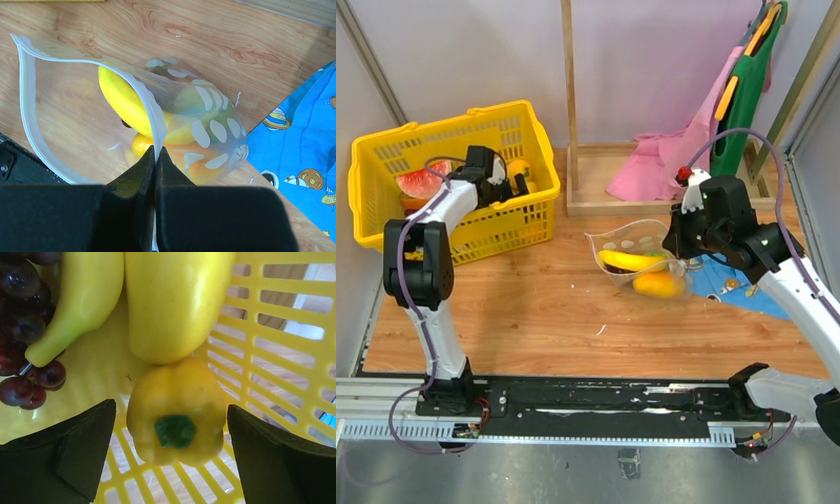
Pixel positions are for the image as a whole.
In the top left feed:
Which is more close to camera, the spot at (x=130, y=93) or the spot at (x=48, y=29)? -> spot at (x=130, y=93)
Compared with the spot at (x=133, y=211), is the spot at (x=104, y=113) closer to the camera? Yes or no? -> no
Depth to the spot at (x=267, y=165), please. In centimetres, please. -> 34.2
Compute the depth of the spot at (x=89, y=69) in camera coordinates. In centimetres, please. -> 41.4
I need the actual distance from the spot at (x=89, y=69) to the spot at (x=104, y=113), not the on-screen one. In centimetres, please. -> 9.5
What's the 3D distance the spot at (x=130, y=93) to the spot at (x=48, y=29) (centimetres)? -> 35.9
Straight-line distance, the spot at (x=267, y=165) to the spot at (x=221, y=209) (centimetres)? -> 35.4
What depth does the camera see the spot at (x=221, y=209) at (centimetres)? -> 3.1
